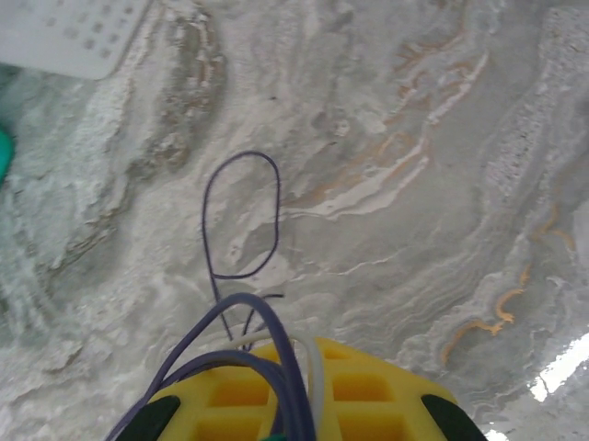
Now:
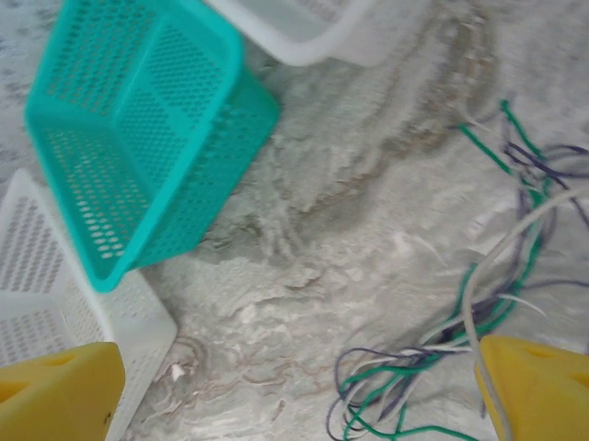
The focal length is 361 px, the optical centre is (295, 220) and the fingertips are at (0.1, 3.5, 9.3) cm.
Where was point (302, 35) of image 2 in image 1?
out of view
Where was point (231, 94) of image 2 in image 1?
out of view
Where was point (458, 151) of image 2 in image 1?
[204, 165]
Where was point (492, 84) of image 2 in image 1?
[226, 86]
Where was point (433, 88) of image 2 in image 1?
[171, 97]
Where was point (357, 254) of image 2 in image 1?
[118, 310]
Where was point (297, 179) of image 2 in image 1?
[42, 228]
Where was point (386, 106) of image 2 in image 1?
[126, 123]
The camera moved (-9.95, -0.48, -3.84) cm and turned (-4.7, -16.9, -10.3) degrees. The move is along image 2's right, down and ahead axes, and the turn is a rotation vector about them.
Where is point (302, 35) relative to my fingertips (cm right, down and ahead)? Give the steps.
In image 1: out of view, so can't triangulate
Depth ≈ 25.5 cm
Right of the camera ≈ 0.5 cm
Down from the camera ≈ -13.3 cm
From the fingertips = (right, down, depth) - fingertips = (0.5, -13.3, 25.5) - (0.1, 3.5, 9.3) = (0.4, -16.8, 16.2) cm
Would closing now pinch that exact spot? no
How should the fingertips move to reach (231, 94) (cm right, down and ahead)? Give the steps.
In image 1: out of view, so can't triangulate
Depth ≈ 25.7 cm
Right of the camera = (x - centre x) × depth / focal length = (231 - 295) × 25.7 / 361 = -4.6 cm
Down from the camera = (y - centre y) × depth / focal length = (94 - 220) × 25.7 / 361 = -9.0 cm
From the fingertips = (right, down, depth) - fingertips = (-4.6, -9.0, 25.7) - (0.1, 3.5, 9.3) = (-4.7, -12.5, 16.4) cm
Would closing now pinch that exact spot? no
